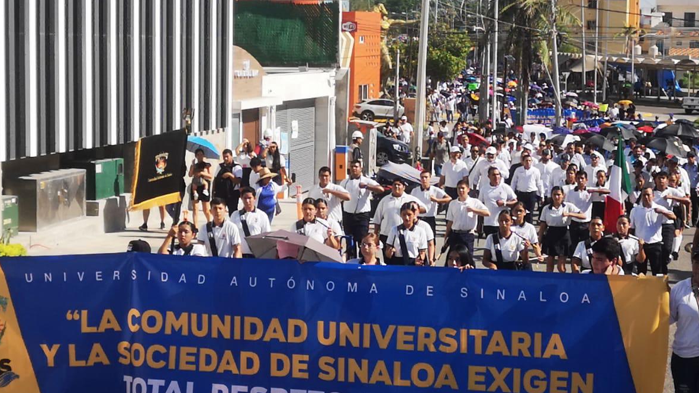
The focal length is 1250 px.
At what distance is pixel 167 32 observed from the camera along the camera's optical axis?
89.7 ft

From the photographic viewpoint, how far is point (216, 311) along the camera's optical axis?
352 inches

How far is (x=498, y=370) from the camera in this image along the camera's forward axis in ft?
28.1

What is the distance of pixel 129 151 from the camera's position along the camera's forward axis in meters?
27.5

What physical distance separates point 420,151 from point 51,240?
64.8 ft

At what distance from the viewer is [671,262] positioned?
19843 millimetres

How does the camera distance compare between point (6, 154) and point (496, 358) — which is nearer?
point (496, 358)

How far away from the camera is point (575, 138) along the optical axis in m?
30.4

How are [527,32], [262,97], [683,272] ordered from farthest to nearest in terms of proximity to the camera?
[527,32] > [262,97] > [683,272]

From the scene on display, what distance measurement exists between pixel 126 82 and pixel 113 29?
1.30m

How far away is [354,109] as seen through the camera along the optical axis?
65.4 meters

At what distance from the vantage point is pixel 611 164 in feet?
80.1

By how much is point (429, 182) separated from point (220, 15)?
15.4 meters

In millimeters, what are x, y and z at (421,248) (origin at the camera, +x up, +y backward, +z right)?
(-561, -13526, 776)

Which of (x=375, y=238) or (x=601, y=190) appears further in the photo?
(x=601, y=190)

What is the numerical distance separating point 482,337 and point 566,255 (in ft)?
25.3

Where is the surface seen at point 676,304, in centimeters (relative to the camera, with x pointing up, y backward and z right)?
(-73, -847, 222)

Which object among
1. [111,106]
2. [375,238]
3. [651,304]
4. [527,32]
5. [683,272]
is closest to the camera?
[651,304]

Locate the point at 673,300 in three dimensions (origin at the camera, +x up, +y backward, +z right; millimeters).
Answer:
(-710, -8522, 2212)

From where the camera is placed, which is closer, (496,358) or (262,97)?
(496,358)

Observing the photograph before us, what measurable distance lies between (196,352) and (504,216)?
5.21 metres

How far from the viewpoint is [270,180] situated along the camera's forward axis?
17.7 meters

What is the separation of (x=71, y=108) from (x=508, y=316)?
609 inches
